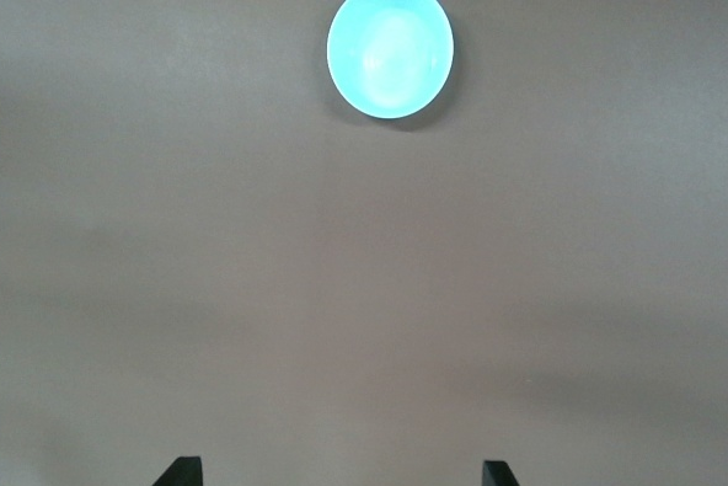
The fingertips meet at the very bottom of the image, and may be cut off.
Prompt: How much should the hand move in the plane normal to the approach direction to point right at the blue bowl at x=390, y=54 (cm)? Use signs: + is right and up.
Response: [2.7, 26.9]

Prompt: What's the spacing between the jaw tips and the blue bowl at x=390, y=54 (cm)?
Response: 44.5

